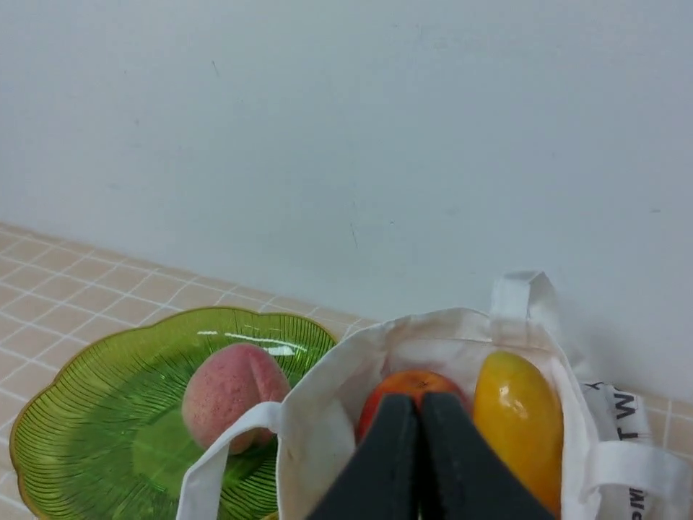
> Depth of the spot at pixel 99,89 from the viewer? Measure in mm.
647
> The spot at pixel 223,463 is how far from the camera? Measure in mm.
372
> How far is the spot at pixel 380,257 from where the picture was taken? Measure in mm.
604
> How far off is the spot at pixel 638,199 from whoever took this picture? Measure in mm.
470
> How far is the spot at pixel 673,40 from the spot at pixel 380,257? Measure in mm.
297
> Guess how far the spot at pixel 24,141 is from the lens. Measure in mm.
735
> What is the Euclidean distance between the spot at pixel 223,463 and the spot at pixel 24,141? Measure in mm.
519
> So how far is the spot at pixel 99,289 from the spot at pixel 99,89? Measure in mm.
199
